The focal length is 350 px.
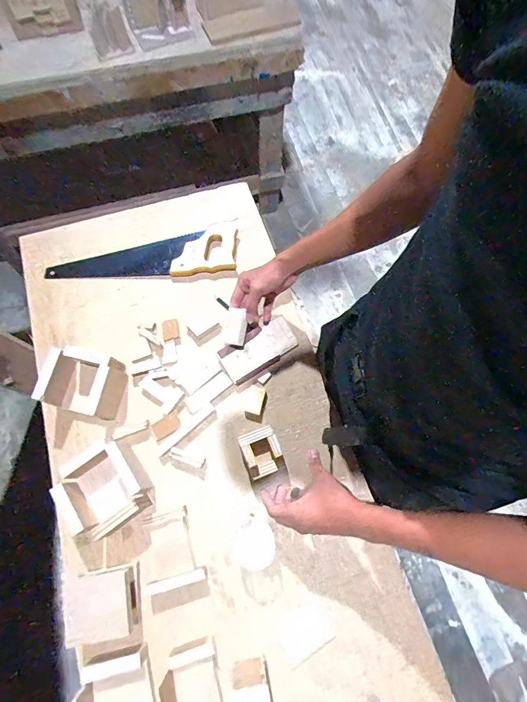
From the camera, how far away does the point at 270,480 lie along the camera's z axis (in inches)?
24.36

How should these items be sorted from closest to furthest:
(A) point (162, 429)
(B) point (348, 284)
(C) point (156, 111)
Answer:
(A) point (162, 429) < (C) point (156, 111) < (B) point (348, 284)

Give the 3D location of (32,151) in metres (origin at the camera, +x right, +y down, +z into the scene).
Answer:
(-0.714, -0.617, 1.087)

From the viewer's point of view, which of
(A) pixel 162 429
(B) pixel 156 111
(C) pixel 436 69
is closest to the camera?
(A) pixel 162 429

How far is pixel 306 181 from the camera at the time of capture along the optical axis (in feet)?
5.221

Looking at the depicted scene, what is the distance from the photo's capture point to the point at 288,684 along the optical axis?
1.726ft

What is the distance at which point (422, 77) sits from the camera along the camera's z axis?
184.5 centimetres

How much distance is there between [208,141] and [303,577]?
1362 millimetres

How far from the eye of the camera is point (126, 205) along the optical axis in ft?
4.822

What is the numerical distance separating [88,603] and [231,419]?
340 millimetres

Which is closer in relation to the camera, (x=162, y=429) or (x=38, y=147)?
(x=162, y=429)

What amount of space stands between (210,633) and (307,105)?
2219 mm

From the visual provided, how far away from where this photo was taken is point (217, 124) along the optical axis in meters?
1.202

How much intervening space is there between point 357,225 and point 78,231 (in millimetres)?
614

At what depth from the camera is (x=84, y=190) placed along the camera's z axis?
53.01 inches

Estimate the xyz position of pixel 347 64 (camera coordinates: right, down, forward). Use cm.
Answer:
(47.4, -162.0, 198.6)

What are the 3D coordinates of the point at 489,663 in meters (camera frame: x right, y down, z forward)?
(0.737, 1.021, 1.146)

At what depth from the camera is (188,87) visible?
102.3 cm

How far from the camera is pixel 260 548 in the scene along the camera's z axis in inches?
21.95

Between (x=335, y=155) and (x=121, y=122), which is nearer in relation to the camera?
(x=121, y=122)

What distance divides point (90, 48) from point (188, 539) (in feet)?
3.973

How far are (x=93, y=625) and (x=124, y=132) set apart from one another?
1269 mm
